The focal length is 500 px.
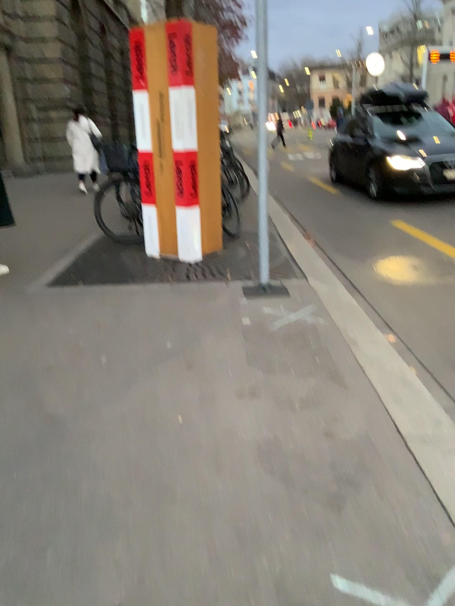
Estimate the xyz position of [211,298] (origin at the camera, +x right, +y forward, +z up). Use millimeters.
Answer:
(-113, 3664, -14)

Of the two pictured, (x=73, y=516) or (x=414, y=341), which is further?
(x=414, y=341)

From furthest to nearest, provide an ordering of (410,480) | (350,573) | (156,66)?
(156,66) > (410,480) > (350,573)

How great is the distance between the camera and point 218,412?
2184mm

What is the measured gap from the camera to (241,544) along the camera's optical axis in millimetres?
1486

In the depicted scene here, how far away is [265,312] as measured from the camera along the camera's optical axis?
3357 millimetres

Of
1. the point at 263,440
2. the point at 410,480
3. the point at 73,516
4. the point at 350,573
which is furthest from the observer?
the point at 263,440

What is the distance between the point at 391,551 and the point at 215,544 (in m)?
0.51

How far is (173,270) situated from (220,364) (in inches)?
78.4

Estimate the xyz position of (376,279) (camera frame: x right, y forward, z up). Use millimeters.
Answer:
(1274, 4262, 144)

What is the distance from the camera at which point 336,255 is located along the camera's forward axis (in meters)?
4.89

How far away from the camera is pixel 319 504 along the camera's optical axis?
1.64m

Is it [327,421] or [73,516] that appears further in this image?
[327,421]

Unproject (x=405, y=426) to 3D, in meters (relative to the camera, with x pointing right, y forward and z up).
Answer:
(0.74, 2.07, -0.53)

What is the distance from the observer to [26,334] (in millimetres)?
3109

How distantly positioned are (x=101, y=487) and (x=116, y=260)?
3.28 meters

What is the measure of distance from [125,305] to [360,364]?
173cm

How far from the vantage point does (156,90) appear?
4.32 meters

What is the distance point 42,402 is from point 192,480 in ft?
2.95

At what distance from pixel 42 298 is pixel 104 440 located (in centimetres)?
209

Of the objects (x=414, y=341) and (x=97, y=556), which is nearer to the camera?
(x=97, y=556)

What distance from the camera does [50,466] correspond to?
1.85 metres

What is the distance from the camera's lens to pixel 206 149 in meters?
4.61
